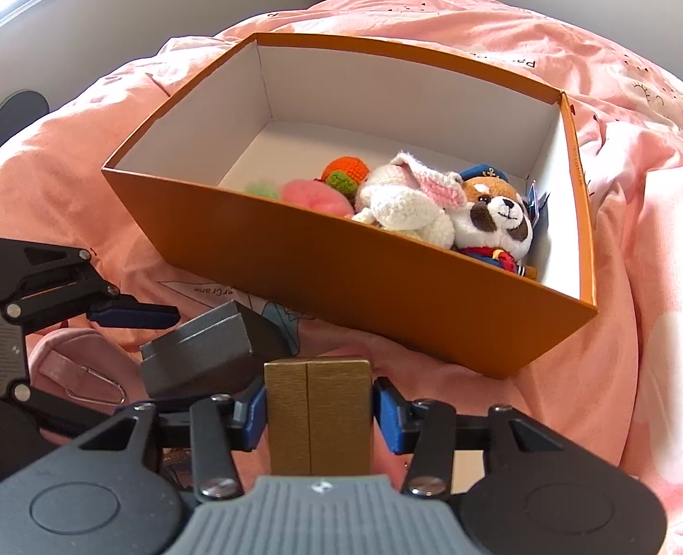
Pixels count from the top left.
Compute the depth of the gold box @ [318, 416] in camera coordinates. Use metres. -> Seen from the camera, the gold box @ [318, 416] lies at a depth of 0.122 metres.
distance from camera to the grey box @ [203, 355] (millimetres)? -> From the lens, the grey box @ [203, 355] is about 177 millimetres away.
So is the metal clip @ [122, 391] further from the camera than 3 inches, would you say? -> Yes.
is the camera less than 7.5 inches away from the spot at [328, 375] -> Yes.
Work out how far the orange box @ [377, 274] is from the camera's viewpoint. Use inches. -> Seen from the camera, the orange box @ [377, 274] lies at a depth of 7.0 inches.
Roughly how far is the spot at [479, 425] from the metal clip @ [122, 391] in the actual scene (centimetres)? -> The direct distance between the spot at [479, 425] and the metal clip @ [122, 391] works out to 21.0 centimetres.
